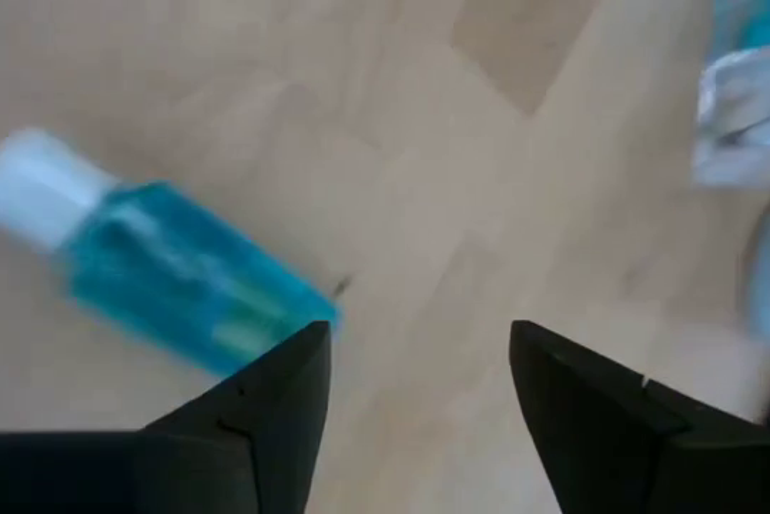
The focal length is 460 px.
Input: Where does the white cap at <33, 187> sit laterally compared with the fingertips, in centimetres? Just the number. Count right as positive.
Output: -8.4
